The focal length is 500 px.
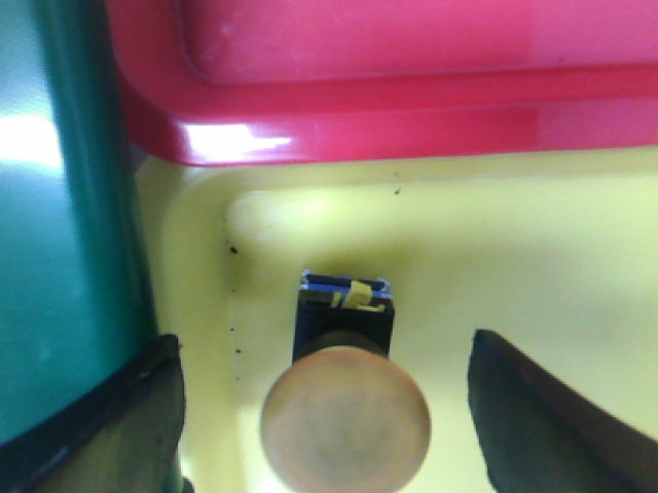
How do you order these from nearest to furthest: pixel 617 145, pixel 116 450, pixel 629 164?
pixel 116 450, pixel 617 145, pixel 629 164

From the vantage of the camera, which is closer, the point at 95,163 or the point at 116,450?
the point at 116,450

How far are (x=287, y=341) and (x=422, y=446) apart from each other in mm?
84

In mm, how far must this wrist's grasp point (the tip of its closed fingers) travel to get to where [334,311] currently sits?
44

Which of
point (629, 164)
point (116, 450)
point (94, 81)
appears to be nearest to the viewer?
point (116, 450)

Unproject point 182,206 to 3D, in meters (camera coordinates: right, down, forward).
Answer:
(-0.045, -0.009, 0.160)

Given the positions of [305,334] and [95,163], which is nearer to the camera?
[95,163]

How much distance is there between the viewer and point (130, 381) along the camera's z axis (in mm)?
92

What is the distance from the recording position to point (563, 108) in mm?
144

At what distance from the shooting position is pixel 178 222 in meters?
0.160

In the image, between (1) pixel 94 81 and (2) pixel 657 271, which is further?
(2) pixel 657 271

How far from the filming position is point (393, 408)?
0.371ft

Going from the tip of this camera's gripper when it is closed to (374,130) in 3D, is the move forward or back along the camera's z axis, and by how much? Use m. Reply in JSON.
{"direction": "forward", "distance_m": 0.028}

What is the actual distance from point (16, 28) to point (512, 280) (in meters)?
0.166

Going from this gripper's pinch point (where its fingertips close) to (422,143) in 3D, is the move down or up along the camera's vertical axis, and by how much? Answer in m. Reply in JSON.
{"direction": "up", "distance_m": 0.058}

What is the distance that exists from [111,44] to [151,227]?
58 mm

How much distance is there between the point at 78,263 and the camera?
11.2cm

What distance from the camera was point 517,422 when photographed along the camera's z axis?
93 mm

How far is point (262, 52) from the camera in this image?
0.167m

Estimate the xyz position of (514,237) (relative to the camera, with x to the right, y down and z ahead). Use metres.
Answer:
(0.068, 0.001, 0.184)

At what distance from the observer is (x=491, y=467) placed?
10.6 cm

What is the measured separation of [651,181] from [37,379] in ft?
0.647

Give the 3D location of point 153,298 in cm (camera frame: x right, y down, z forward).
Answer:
(-4.3, 1.6, 12.6)

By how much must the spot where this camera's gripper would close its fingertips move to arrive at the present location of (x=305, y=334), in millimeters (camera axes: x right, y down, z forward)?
(-9, 0, 45)

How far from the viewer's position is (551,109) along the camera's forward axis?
0.472 ft

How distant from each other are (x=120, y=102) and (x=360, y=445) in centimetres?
9.4

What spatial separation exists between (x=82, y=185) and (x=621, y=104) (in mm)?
142
